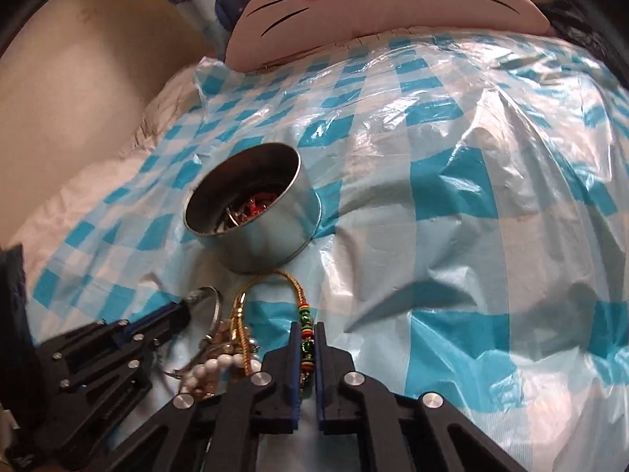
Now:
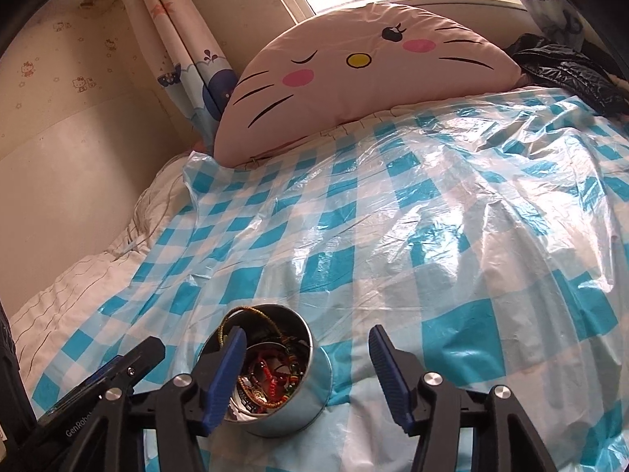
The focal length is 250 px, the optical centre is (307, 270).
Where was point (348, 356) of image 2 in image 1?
[337, 194]
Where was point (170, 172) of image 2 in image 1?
[180, 80]
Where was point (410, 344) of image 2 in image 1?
[398, 177]
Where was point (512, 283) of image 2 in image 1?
[503, 142]
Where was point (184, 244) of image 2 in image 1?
[191, 136]
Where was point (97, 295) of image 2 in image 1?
[103, 190]
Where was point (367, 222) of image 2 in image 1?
[369, 100]
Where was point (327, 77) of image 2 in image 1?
out of view
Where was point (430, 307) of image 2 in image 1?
[420, 151]
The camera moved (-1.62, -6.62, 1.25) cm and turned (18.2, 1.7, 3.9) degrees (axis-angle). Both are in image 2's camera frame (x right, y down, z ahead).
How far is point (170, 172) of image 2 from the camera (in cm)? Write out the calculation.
In image 1: (180, 80)
Lens distortion: too large to triangulate
Estimated depth: about 71.5 cm
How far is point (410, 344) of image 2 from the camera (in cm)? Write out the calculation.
In image 1: (398, 177)
Lens distortion: too large to triangulate
Estimated depth: about 15.6 cm
